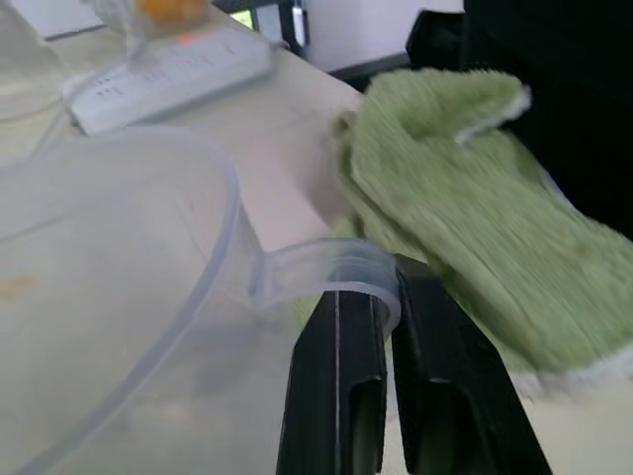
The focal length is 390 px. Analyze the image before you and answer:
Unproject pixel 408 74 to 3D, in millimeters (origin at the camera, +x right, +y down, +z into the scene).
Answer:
(54, -92, 217)

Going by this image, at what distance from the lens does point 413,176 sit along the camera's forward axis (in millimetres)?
203

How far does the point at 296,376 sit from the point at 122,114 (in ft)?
1.05

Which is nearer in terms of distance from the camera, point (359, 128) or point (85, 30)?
point (359, 128)

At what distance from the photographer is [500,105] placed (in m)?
0.23

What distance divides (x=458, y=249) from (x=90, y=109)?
0.973 feet

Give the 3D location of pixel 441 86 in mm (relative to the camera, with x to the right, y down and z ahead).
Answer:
(72, -84, 214)

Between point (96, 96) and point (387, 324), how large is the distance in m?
0.34

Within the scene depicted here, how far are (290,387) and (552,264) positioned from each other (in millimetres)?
154

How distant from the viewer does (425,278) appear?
78 mm

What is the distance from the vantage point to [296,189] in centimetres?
25.9

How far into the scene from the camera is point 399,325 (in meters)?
0.07

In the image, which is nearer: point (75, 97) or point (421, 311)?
point (421, 311)

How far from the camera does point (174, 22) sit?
0.48 metres

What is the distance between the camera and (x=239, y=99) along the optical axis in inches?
14.16

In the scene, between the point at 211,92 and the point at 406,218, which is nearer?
the point at 406,218

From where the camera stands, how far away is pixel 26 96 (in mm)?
356

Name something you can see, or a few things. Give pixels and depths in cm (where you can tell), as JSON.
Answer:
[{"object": "green cloth", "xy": [464, 209], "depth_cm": 19.5}, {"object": "clear lid", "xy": [120, 287]}]
